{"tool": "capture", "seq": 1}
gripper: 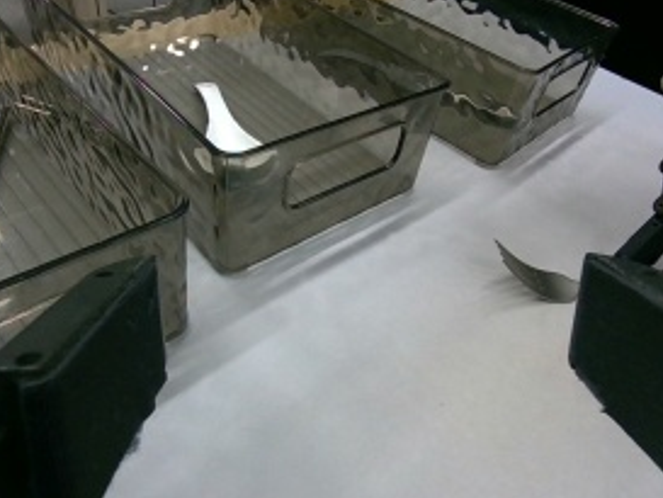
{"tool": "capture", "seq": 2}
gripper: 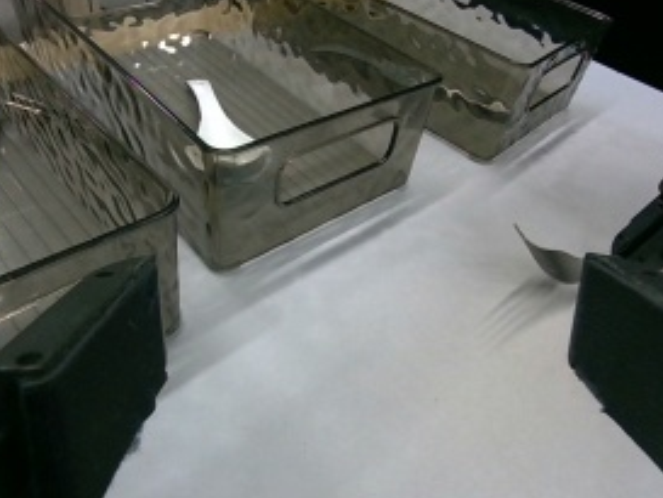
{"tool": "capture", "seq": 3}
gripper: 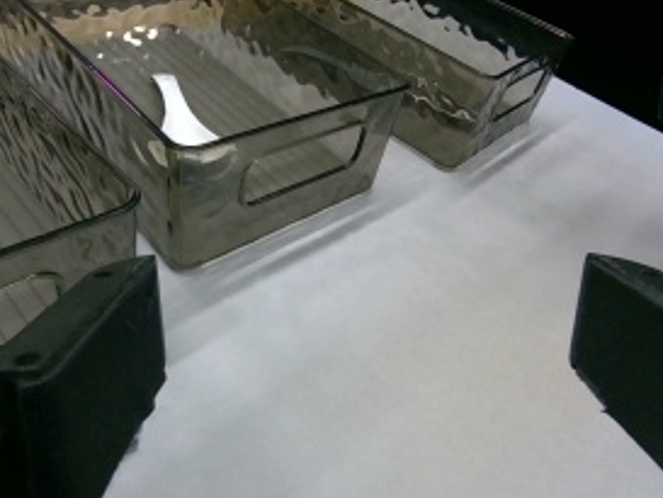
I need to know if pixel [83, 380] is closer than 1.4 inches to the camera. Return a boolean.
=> False
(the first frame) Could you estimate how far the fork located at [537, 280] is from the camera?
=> Roughly 11.5 inches from the viewpoint.
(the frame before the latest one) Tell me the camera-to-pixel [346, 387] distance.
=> Roughly 9.3 inches.
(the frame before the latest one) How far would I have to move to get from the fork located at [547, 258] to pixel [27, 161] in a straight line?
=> It comes to 12.1 inches.
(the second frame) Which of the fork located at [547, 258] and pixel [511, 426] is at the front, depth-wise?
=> Pixel [511, 426] is in front.
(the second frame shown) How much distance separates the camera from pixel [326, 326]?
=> Roughly 10.2 inches.
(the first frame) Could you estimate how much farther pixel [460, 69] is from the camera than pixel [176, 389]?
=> About 5.3 inches.
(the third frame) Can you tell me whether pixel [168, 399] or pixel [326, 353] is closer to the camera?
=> Closer: pixel [168, 399]
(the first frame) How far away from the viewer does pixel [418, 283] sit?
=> Roughly 11.4 inches from the viewpoint.
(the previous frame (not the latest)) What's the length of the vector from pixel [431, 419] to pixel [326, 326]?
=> Roughly 2.5 inches in a straight line.
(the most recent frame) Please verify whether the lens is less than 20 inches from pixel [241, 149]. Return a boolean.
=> True
